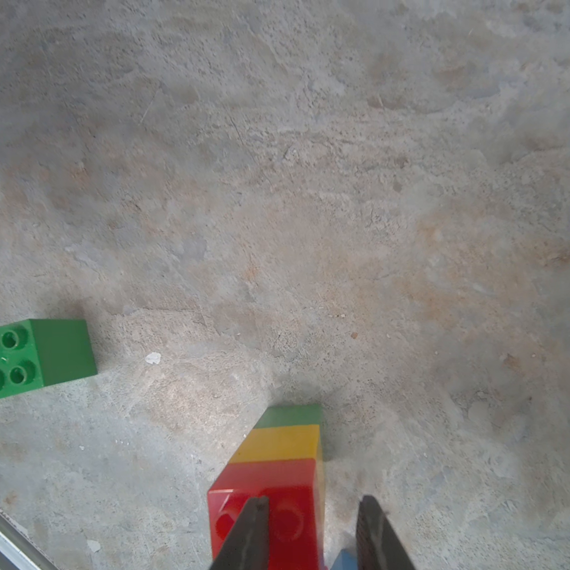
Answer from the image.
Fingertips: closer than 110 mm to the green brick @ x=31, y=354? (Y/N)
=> N
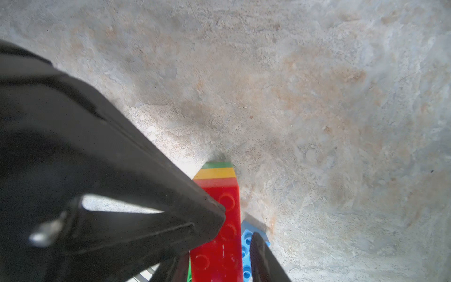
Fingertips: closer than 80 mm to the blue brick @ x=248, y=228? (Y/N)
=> N
